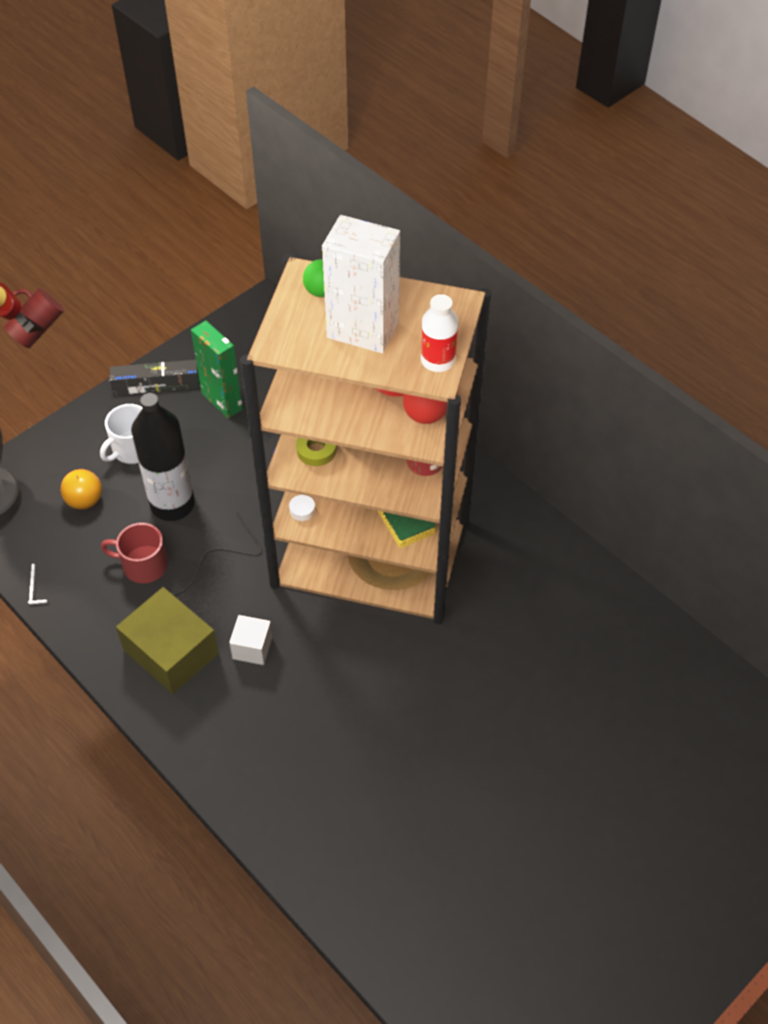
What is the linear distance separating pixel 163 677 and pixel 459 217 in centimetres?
223.9

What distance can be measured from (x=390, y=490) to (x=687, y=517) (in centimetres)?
51.4

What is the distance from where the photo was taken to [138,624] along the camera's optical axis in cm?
226.2

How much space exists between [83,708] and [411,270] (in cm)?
134.6

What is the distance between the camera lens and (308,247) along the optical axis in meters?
2.664

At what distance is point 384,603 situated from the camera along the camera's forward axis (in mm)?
2378

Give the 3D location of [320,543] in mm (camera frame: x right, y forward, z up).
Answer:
(-112, 2270, -56)

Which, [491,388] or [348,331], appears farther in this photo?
[491,388]

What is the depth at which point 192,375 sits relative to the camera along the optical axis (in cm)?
265.8

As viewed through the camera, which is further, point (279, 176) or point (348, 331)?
point (279, 176)

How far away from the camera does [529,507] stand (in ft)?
8.256

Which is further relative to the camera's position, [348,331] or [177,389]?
[177,389]

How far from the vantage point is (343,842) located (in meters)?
2.121

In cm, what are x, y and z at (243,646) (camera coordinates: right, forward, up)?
(-24.8, 227.3, -23.8)

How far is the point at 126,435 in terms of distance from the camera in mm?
2614

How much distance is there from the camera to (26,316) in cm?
265.9

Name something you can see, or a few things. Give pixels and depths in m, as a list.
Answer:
- bottle (162, 460): 2.341 m

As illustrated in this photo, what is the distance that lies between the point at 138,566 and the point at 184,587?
0.321 ft
